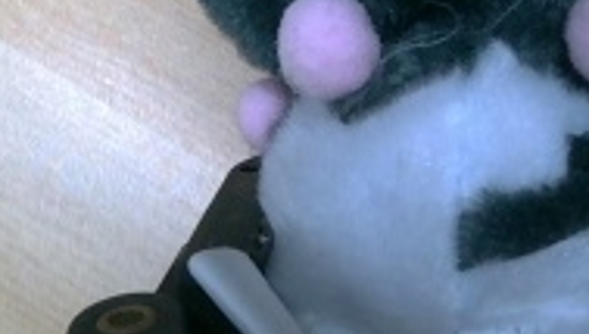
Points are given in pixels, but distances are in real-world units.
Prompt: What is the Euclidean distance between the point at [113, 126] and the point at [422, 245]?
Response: 9.3 centimetres

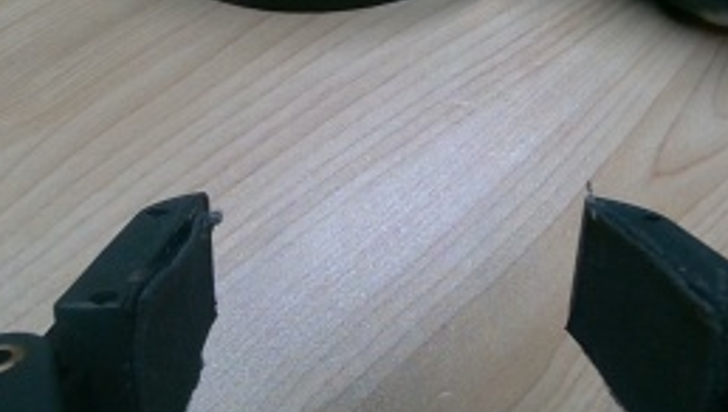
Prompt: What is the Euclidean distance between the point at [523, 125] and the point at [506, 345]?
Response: 6.7 centimetres

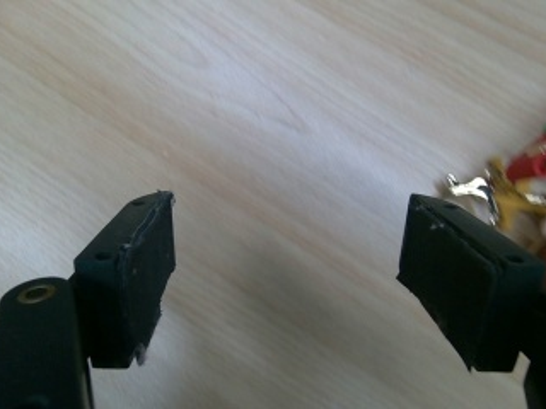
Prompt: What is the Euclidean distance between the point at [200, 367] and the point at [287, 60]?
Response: 12.5 centimetres

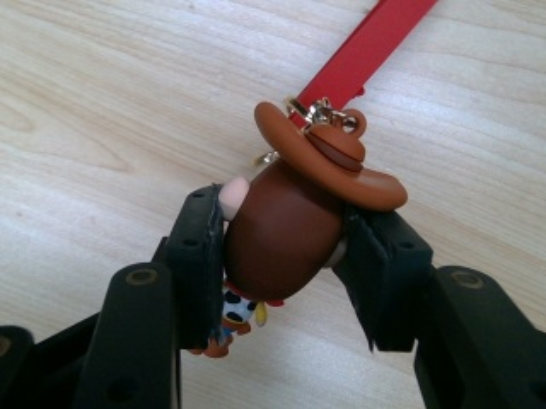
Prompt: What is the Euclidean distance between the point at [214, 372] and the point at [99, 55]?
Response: 15.8 centimetres

